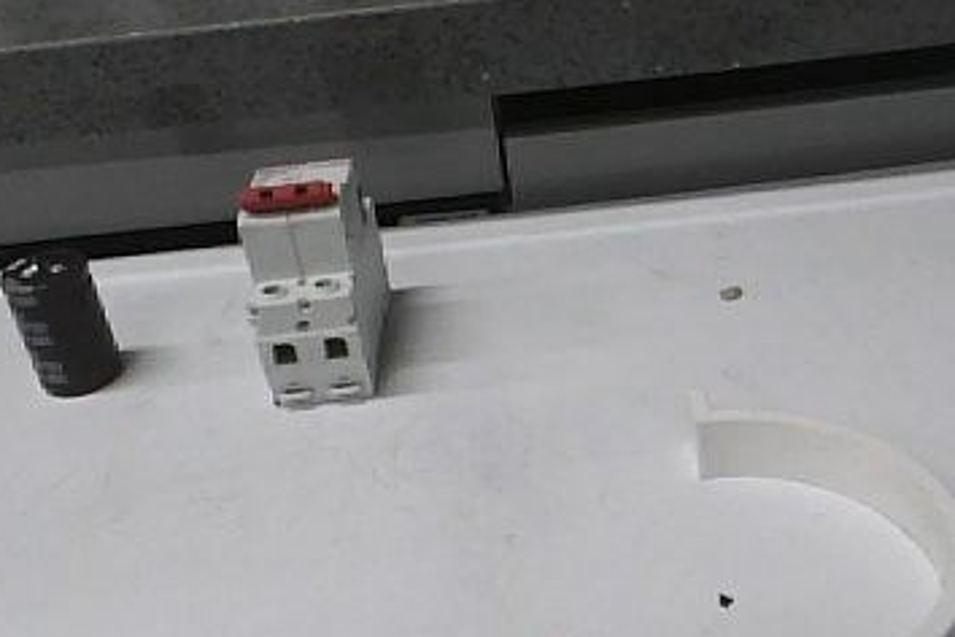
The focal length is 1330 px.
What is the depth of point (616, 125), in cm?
56.1
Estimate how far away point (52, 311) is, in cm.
46.7
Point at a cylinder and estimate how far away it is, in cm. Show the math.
Pixel: (47, 287)
Edge pixels: (37, 255), (87, 392)
Size in the image = √((87 - 37)² + (392 - 255)²) = 146 px
Actual size ≈ 5.2 cm
Depth = focal length × actual size / size in the image = 1330 × 5.2 / 146 = 47.4 cm
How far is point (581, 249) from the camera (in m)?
0.542
